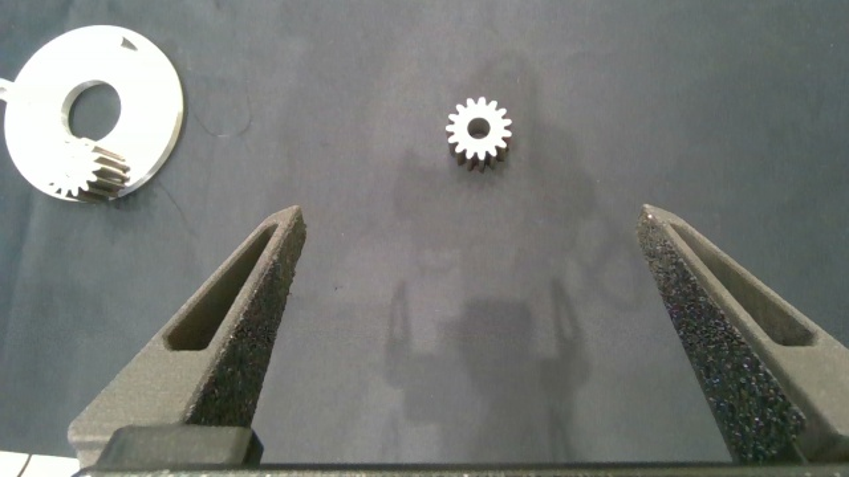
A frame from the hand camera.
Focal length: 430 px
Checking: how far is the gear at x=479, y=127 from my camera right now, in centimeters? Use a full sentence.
The distance between the lens and the gear at x=479, y=127 is 28.5 cm.
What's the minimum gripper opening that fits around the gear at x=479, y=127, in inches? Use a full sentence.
A grasp on the gear at x=479, y=127 requires a jaw opening of about 1.5 in.
